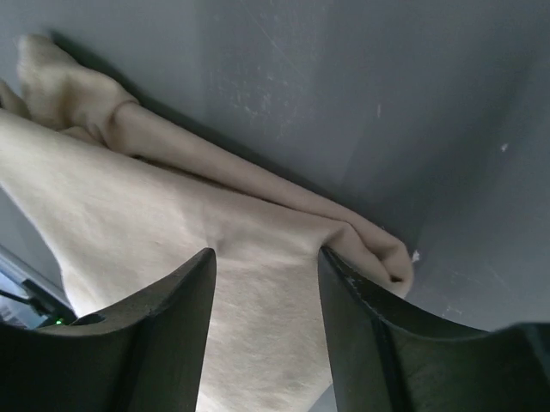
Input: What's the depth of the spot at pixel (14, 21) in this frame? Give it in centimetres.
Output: 17.6 cm
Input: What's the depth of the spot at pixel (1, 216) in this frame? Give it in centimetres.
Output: 38.1 cm
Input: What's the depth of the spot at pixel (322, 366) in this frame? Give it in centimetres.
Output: 16.6 cm
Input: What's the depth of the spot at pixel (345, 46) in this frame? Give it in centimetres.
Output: 10.1 cm
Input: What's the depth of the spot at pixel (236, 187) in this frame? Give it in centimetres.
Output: 14.6 cm
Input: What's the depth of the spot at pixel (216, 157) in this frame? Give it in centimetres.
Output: 14.4 cm
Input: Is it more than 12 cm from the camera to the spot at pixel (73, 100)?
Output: yes
